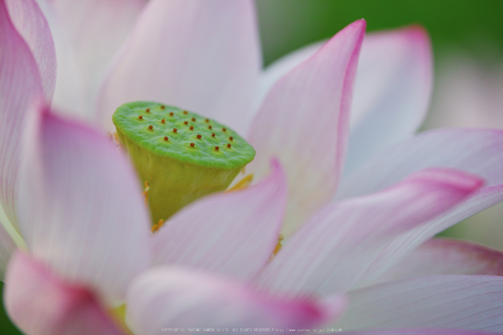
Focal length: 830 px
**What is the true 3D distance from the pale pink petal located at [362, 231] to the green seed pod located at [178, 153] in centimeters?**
5.6 centimeters

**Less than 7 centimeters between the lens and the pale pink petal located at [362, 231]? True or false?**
false

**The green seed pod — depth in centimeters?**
20.6 centimeters

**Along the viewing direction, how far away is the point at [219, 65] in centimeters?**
25.8 centimeters

